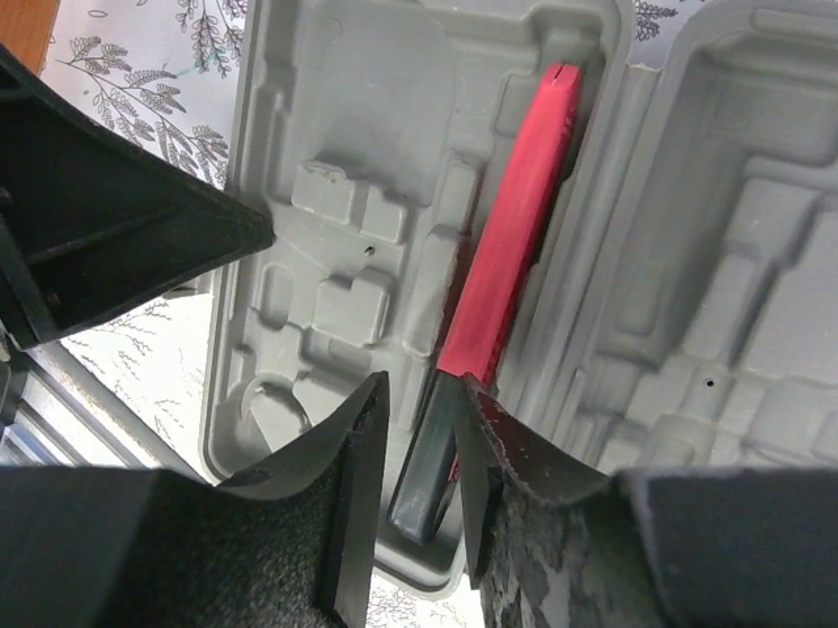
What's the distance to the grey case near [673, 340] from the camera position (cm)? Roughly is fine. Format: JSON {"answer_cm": 15}
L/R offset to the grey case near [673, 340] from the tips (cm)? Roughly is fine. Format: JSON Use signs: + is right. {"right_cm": 7}
